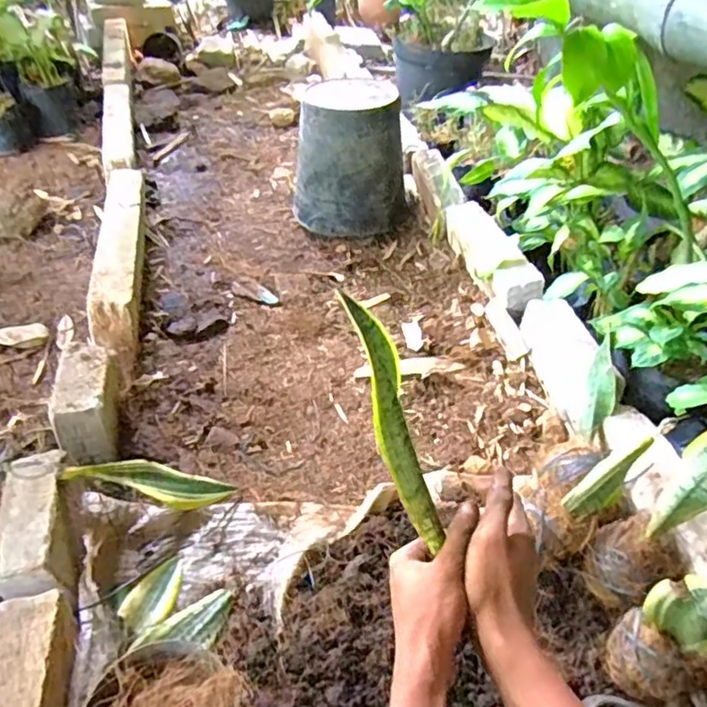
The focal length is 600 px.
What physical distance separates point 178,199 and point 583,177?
1.097m

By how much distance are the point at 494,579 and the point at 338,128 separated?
119.1 centimetres

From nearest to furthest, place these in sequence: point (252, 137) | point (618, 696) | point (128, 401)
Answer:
1. point (618, 696)
2. point (128, 401)
3. point (252, 137)

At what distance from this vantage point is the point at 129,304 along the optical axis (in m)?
1.122

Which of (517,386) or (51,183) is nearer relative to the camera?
(517,386)

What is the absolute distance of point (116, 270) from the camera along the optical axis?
1157mm

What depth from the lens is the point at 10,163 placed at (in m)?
1.839

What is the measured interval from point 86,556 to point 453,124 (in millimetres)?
1743

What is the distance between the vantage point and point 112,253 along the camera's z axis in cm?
122.0

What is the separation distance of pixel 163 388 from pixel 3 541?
1.392ft

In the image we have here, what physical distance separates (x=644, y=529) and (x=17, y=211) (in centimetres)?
152.8

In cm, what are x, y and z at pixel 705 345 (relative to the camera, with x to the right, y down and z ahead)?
(56.1, -1.3, 95.5)

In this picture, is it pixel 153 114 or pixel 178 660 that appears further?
pixel 153 114

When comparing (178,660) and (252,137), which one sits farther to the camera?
(252,137)

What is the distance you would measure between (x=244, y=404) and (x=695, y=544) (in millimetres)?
750

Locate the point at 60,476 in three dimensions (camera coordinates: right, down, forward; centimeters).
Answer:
(-38.7, 16.2, 79.1)

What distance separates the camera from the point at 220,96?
2309 millimetres

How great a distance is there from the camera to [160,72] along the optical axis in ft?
7.715

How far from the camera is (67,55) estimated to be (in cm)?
209.7

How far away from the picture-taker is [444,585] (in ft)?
1.473

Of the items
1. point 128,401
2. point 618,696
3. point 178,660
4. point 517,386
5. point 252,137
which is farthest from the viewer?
point 252,137

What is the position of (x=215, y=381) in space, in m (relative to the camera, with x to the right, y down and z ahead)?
(-0.266, 0.054, 1.157)

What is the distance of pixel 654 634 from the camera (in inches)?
27.13
